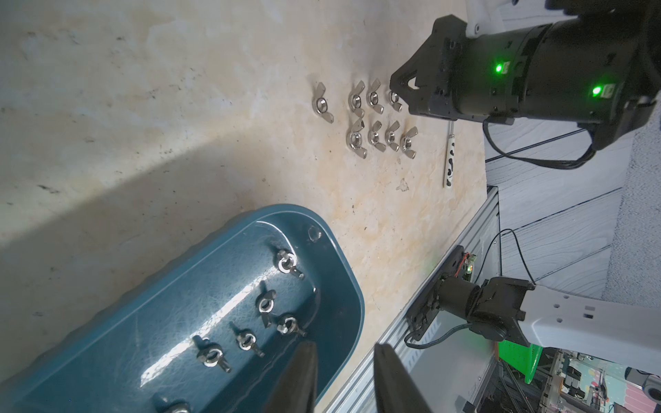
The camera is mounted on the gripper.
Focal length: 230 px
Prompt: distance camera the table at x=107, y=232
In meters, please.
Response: 0.149 m.

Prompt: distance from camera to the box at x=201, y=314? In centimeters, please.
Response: 19.0 cm.

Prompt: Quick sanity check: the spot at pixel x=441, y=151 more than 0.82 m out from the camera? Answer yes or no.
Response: No.

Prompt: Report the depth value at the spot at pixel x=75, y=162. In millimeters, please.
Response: 137 mm.

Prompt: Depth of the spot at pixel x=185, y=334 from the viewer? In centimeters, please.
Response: 18.5 cm.

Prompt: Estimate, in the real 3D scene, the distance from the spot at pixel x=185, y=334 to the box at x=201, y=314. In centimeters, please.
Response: 1.7 cm.

